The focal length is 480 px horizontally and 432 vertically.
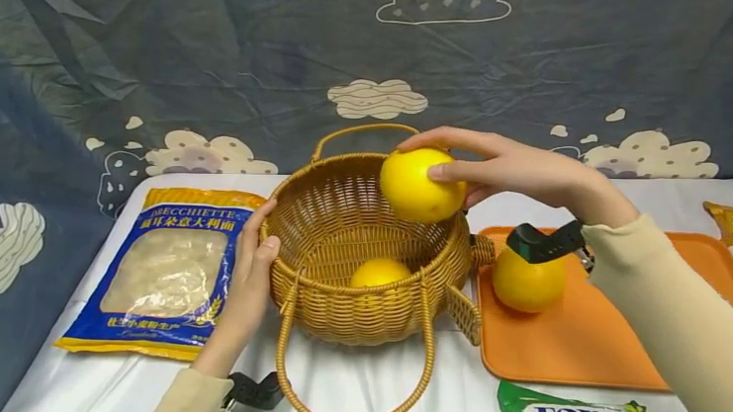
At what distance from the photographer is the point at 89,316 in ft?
1.757

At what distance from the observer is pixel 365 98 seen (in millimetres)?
606

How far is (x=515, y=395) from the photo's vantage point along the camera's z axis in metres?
0.468

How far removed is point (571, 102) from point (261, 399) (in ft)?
1.645

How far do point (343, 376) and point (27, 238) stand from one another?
1.172ft

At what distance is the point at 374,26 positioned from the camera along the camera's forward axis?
0.519 m

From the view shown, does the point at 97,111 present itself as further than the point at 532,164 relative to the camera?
Yes

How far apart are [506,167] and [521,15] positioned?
0.230 meters

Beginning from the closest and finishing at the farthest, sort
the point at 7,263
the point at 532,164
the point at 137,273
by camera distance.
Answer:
the point at 532,164 < the point at 7,263 < the point at 137,273

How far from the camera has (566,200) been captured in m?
0.360

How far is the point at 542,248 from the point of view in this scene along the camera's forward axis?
37.2 cm

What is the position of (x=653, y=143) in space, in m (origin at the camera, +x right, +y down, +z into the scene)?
(0.377, -0.092, 0.621)

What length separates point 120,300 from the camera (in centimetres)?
54.0

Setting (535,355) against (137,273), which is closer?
(535,355)

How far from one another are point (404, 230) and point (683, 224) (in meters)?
0.350

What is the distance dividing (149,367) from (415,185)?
1.202 ft

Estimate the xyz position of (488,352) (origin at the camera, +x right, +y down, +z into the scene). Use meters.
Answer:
(0.129, 0.172, 0.505)

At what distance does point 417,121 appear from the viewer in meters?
0.620

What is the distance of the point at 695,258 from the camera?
21.81 inches

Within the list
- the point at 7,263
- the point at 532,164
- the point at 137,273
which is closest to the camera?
the point at 532,164

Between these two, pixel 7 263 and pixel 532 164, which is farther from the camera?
pixel 7 263

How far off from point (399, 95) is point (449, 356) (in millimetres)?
350

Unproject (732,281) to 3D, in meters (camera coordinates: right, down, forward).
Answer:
(0.411, 0.094, 0.532)
